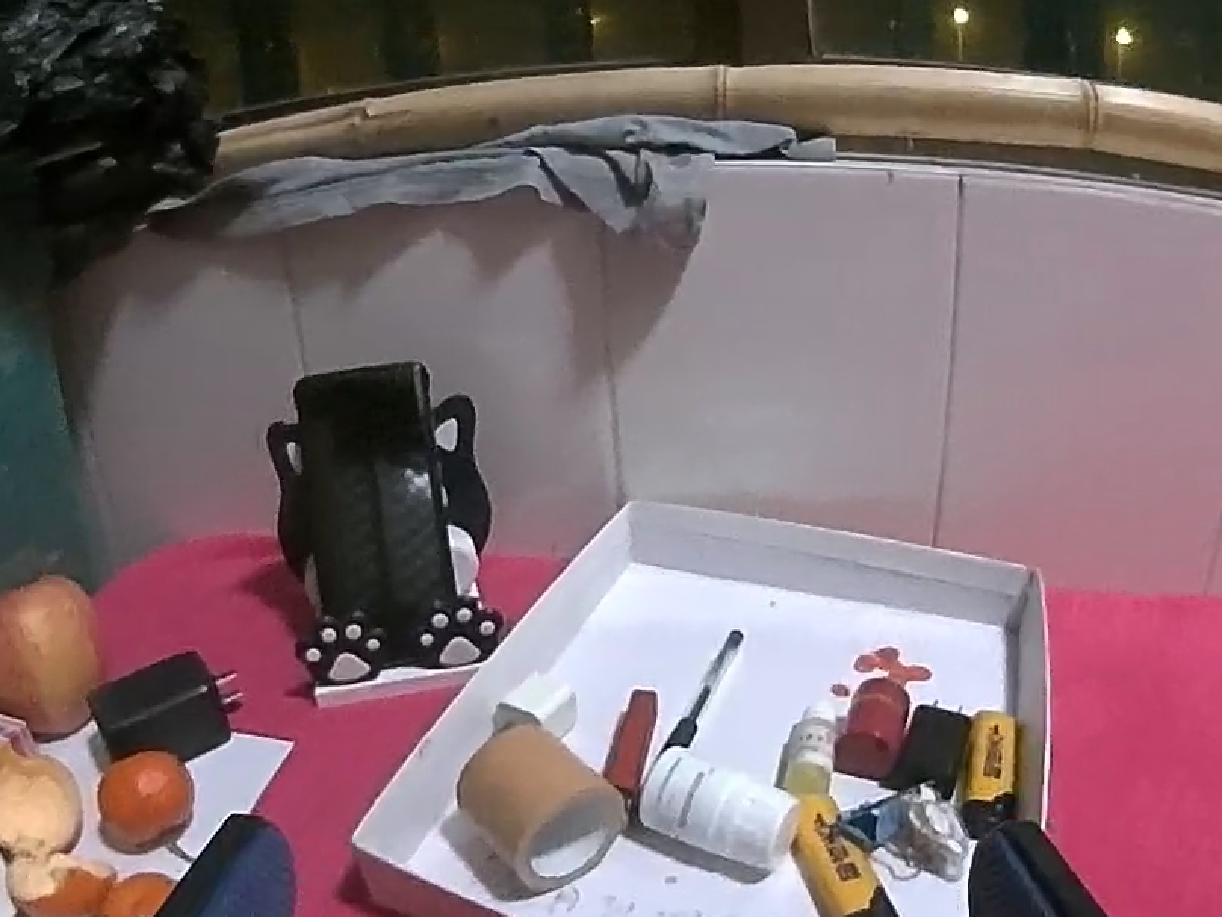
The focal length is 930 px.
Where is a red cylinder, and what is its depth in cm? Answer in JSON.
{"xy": [882, 704], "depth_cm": 41.8}
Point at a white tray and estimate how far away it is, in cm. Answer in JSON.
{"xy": [646, 603], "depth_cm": 55.0}
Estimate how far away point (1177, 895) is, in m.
0.336
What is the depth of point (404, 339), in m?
0.538
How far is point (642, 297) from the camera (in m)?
0.507
